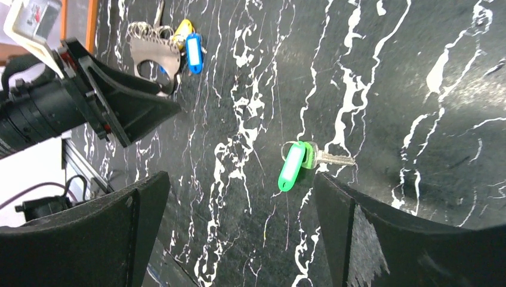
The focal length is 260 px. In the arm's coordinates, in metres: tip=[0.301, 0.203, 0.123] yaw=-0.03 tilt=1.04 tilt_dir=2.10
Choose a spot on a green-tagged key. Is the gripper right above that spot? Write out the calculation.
Green-tagged key: pixel (290, 168)
Where the gripper would land: (323, 160)
Error right in the image: about -0.026 m
Error up in the image: about -0.008 m
Image right, in the arm's axes = (cos(yaw), sin(yaw)) = (cos(-0.03), sin(-0.03)) = (1.000, -0.030)
Image up, in the arm's axes = (-sin(yaw), cos(yaw)) = (0.030, 1.000)
Move = error right * image right + error up * image up = -0.026 * (1.000, -0.030) + (-0.008) * (0.030, 1.000) = (-0.026, -0.007) m
Target = tip + move = (0.301, 0.203) + (-0.026, -0.007) = (0.275, 0.196) m
Distance to move = sqrt((-0.026)^2 + (-0.007)^2) = 0.027 m
Lined up (within 0.02 m)? 0.027 >= 0.02, so no
